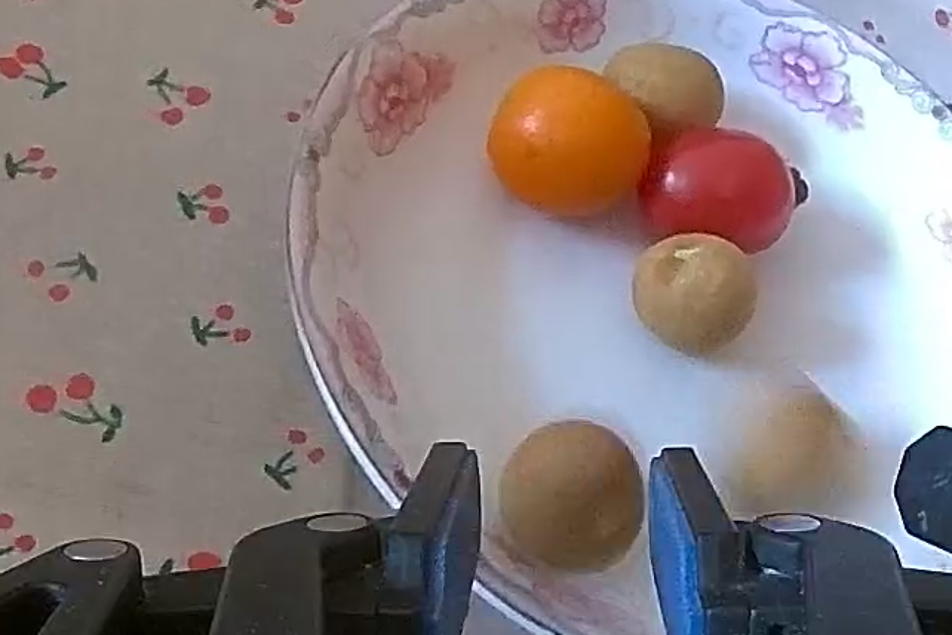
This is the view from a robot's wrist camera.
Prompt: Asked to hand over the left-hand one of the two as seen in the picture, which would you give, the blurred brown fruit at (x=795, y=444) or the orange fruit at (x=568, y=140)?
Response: the orange fruit

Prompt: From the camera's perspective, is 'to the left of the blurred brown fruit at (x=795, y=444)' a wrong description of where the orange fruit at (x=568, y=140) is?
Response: no

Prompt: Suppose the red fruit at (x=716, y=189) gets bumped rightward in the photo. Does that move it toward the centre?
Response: no

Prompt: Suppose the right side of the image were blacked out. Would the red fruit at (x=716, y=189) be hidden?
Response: yes

